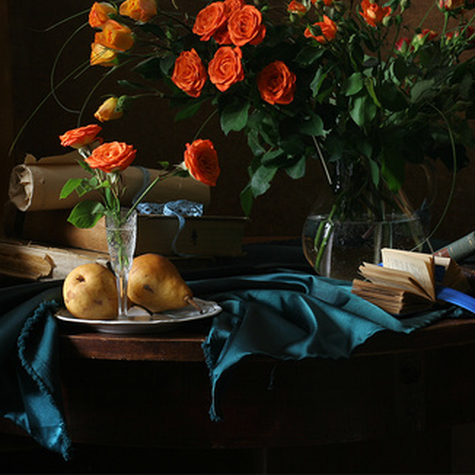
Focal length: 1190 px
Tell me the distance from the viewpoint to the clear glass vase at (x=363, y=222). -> The clear glass vase at (x=363, y=222) is at a depth of 1.69 metres.
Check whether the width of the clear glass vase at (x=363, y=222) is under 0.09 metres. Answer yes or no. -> no
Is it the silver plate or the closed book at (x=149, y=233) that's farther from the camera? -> Between the silver plate and the closed book at (x=149, y=233), the one lying at greater depth is the closed book.
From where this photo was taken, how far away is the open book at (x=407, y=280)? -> The distance between the lens and the open book at (x=407, y=280) is 1.54 metres.
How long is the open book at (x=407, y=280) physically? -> The longest measurement of the open book at (x=407, y=280) is around 0.15 metres.
